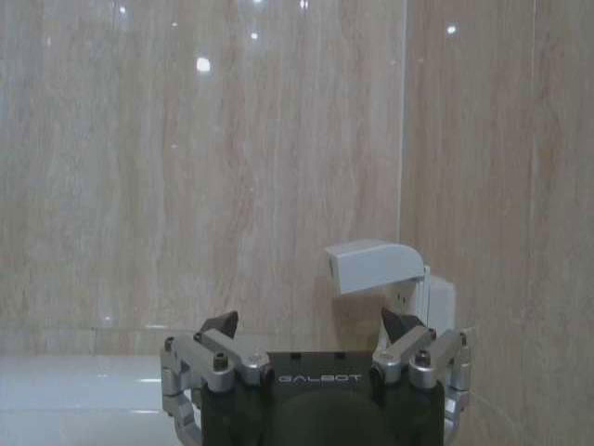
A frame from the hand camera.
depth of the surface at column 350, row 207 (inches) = 20
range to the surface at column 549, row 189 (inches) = 9
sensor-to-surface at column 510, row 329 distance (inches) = 11
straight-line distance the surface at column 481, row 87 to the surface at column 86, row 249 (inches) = 21
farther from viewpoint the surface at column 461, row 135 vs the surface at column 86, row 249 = surface at column 86, row 249
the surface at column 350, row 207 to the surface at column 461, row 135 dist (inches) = 8
